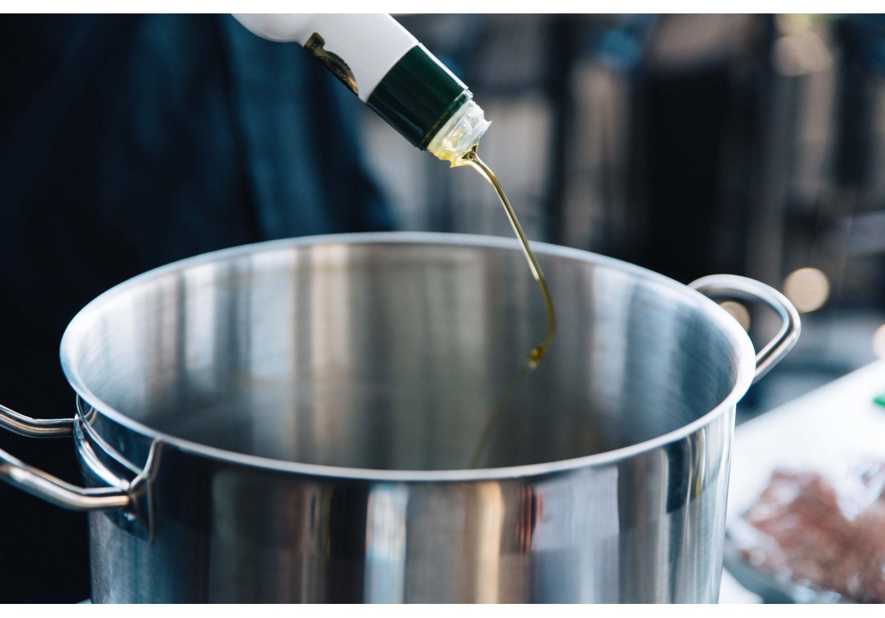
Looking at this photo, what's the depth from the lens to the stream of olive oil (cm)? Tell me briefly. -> 62.3 cm, roughly.
